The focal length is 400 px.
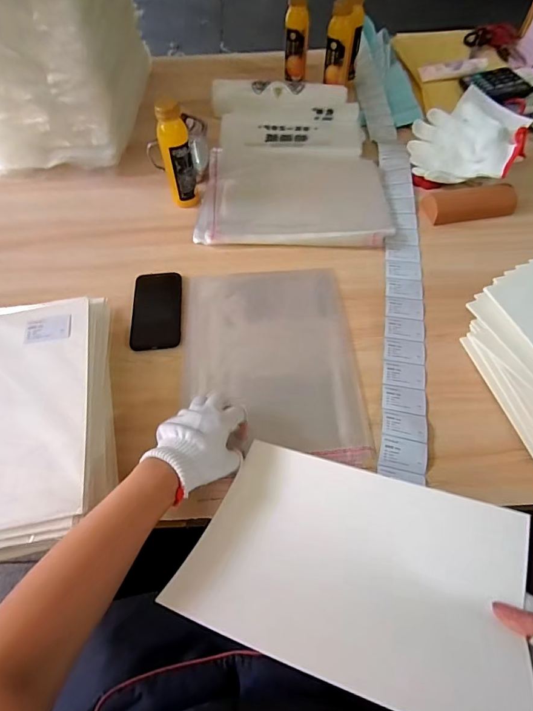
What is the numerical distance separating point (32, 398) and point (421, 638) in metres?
0.482

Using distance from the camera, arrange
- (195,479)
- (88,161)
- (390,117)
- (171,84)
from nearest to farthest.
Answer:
(195,479)
(88,161)
(390,117)
(171,84)

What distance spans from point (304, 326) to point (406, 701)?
449 millimetres

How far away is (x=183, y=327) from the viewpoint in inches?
24.32

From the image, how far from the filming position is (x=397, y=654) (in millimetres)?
361

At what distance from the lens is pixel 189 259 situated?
688 mm

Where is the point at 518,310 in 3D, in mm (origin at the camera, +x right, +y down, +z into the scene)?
(311, -55, 498)

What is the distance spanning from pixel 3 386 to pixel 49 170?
1.804ft

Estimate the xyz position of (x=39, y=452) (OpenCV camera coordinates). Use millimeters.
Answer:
(-251, 108, 431)

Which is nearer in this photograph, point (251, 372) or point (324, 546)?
point (324, 546)

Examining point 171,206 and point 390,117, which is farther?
point 390,117

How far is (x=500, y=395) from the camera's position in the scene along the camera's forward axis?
0.542 m

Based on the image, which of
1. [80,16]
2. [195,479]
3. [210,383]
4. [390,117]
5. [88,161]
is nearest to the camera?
[195,479]

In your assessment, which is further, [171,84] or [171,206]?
[171,84]

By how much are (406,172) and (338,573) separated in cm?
72.1

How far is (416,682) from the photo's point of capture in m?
0.346

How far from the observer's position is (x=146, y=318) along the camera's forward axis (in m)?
0.626

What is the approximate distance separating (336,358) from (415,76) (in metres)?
0.770

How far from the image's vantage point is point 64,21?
2.009 ft

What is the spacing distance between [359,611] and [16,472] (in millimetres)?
386

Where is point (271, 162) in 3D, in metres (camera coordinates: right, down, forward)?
(0.010, -0.384, 0.806)

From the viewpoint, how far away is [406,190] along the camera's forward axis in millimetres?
775

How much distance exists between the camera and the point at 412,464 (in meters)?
0.504
